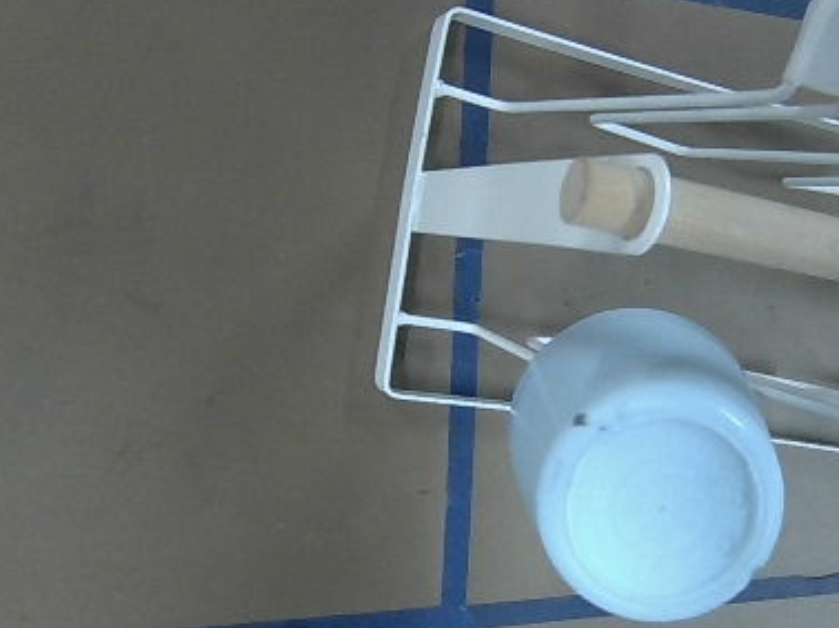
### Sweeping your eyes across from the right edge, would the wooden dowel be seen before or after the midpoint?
before

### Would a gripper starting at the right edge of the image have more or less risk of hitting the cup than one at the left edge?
more

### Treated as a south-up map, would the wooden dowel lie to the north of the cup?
no

